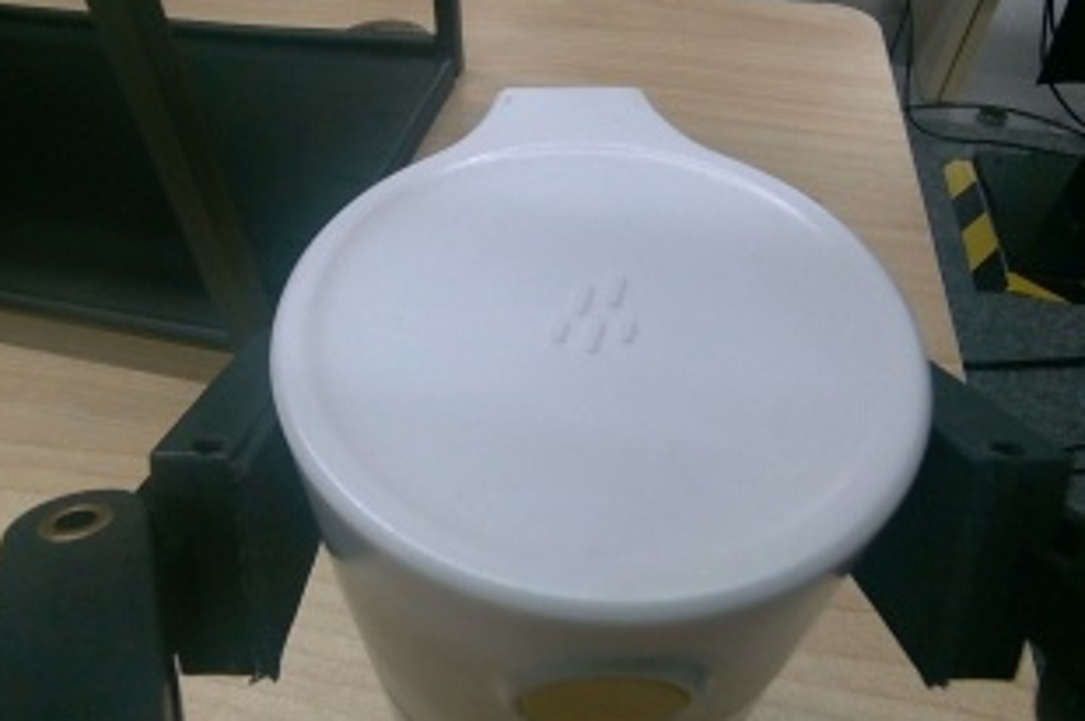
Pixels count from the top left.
Does the white lid near x=600, y=369 stretch wider than 1 in? True or false?
true
